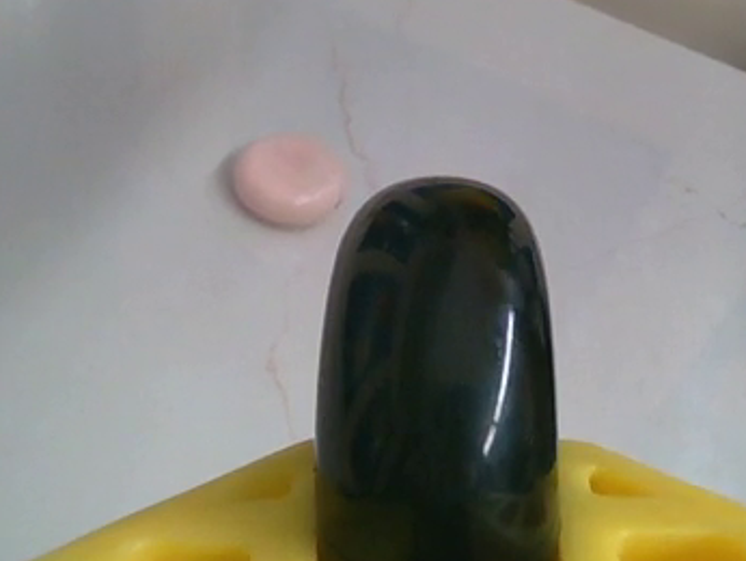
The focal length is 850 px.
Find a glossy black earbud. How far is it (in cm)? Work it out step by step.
Position in the image: (436, 432)
Edge pixels: (318, 433), (555, 433)
Size in the image = 555 − 318 = 237 px
Physical size ≈ 1.9 cm
Depth = focal length × physical size / size in the image = 850 × 1.9 / 237 = 6.8 cm
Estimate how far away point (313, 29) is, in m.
0.506
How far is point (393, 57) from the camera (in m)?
0.507
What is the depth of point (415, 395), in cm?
6.3
